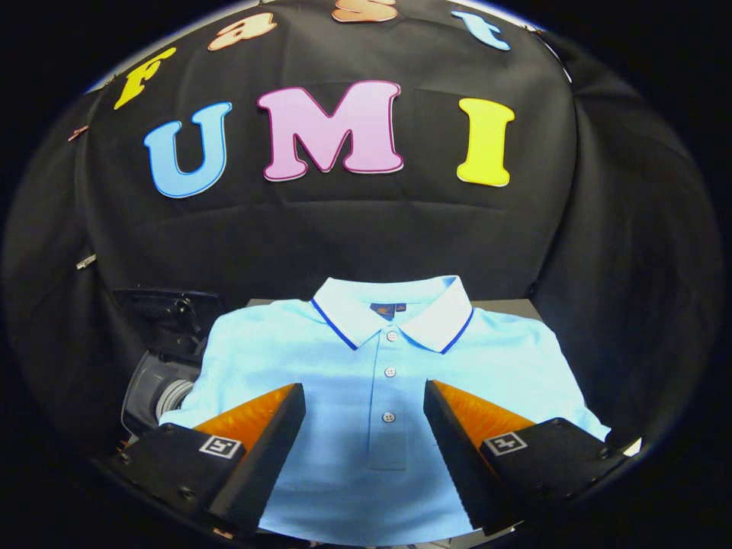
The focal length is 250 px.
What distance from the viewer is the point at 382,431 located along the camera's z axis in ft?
0.48

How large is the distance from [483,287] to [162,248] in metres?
1.10

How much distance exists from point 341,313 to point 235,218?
0.56 meters

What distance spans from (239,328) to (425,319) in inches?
7.39

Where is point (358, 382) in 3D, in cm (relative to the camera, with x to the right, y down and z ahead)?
(-0.6, 10.0, 18.5)

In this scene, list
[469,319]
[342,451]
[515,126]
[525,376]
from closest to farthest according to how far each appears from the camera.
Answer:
1. [342,451]
2. [525,376]
3. [469,319]
4. [515,126]

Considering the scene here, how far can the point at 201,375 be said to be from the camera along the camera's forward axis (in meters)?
0.17

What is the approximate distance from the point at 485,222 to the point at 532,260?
0.781 feet

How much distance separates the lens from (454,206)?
62.0 cm

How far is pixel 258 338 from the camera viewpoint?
8.77 inches

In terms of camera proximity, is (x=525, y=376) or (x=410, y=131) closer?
(x=525, y=376)

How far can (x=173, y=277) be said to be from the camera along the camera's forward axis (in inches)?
28.01

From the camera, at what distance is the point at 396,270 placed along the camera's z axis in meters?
0.75

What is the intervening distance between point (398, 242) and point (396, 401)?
0.57 meters

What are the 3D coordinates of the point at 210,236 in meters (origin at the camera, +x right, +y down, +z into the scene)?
(-0.472, -0.137, 0.652)

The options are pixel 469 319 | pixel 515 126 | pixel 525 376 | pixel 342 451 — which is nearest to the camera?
pixel 342 451

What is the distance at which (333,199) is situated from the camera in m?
0.62

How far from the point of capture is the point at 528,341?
0.20 m

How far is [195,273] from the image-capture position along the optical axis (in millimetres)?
715

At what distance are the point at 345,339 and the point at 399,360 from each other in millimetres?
57

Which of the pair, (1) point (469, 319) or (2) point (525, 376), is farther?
(1) point (469, 319)

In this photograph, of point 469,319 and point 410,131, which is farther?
point 410,131

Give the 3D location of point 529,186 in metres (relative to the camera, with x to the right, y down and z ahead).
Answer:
(0.453, -0.288, 0.547)
